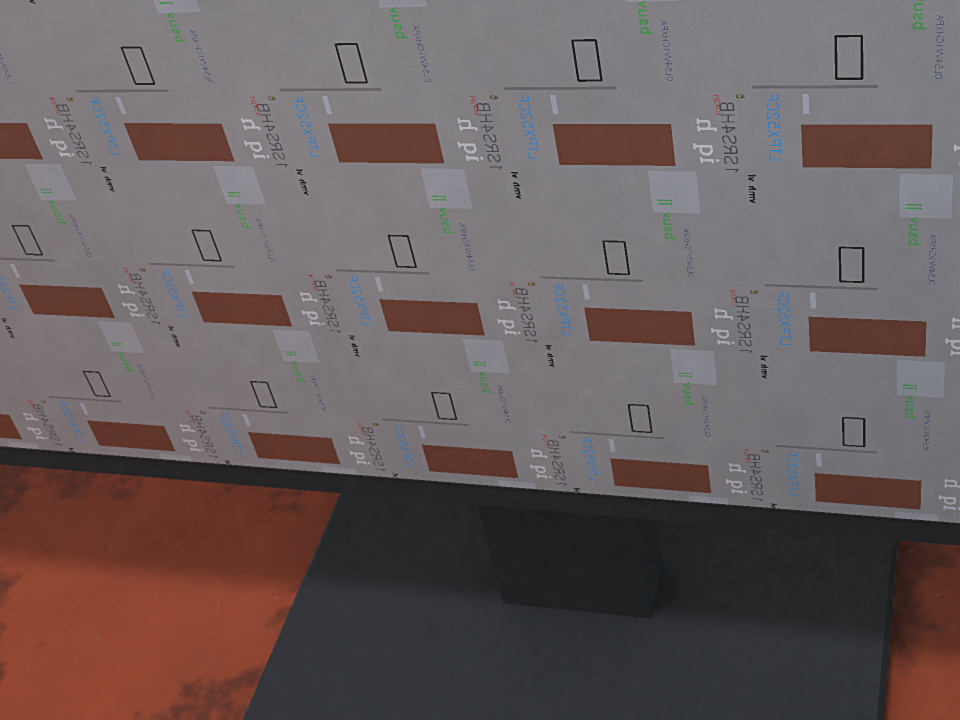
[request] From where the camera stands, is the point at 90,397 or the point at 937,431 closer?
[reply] The point at 937,431
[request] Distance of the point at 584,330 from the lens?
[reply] Roughly 16.8 in
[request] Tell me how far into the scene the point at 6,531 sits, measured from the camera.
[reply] Roughly 25.1 in
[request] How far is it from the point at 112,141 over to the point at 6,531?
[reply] Roughly 10.7 in
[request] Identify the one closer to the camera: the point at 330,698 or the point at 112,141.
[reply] The point at 112,141
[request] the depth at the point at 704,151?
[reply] Roughly 14.7 in
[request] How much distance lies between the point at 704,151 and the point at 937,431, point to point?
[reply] Roughly 4.4 in
